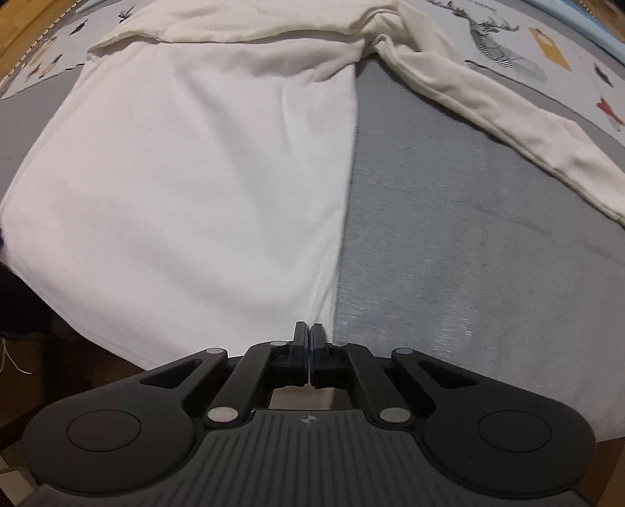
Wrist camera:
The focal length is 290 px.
- I want to know how far the spot at pixel 92,146 is from the camera. Use cm.
- 24.4 cm
- I want to know how far the spot at pixel 319,40 is from the camera. Use cm.
- 22.5 cm
- I want to know how far the spot at pixel 166,263 is from the camera. Use cm.
- 19.9 cm
- I want to know how far the spot at pixel 213,435 is from the camera. Use cm.
- 4.9 cm
